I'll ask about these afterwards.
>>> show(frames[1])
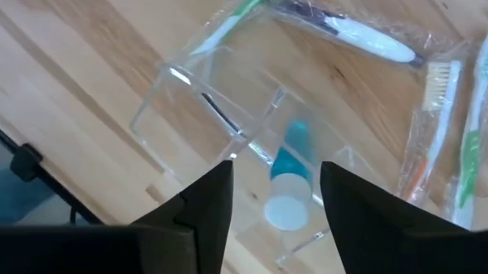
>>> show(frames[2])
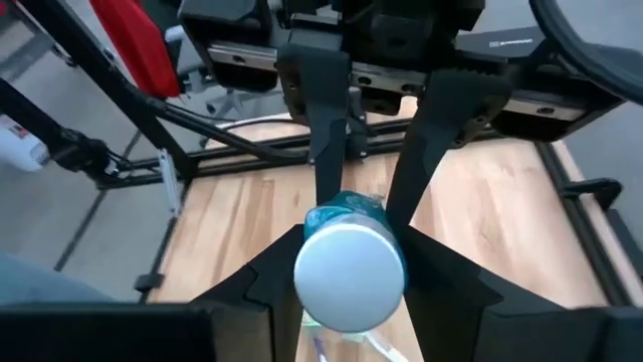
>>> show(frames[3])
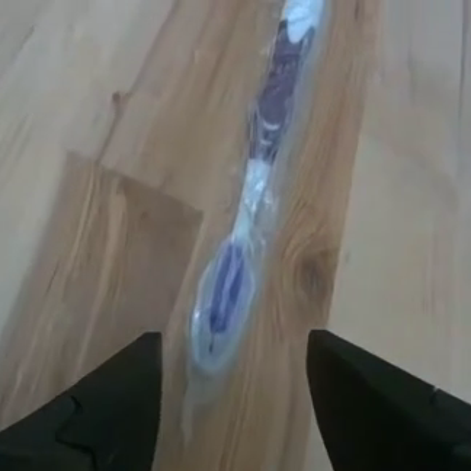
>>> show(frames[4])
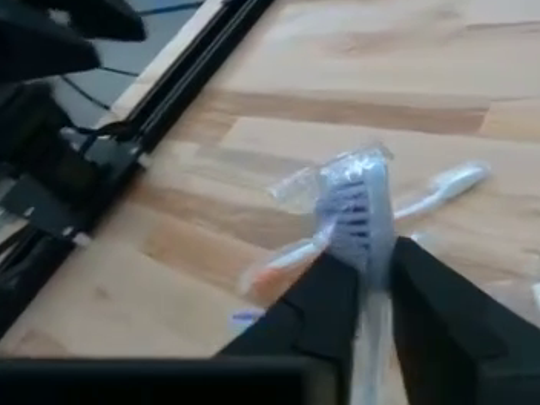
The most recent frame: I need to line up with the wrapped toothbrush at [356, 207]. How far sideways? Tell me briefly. 0.004 m to the left, roughly.
